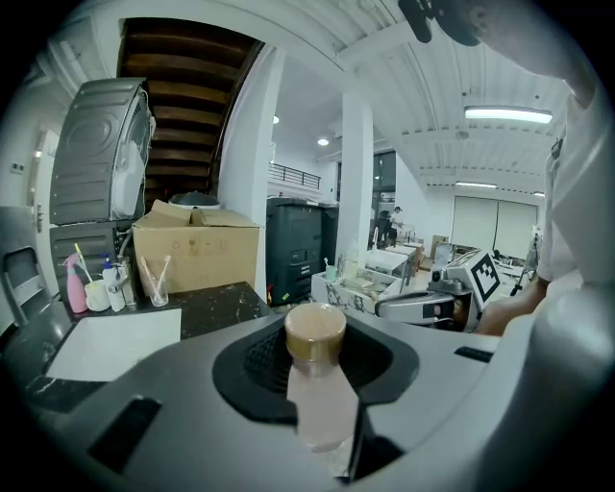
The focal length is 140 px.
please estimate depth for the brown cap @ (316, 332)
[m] About 0.068 meters.
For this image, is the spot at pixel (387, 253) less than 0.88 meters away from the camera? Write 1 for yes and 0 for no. 0
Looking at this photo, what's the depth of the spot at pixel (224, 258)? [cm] About 57.8 centimeters.
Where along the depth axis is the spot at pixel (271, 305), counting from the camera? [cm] About 117.8 centimeters.
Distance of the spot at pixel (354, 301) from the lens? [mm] About 710 millimeters.
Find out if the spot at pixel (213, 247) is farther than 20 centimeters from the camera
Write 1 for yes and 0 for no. 1
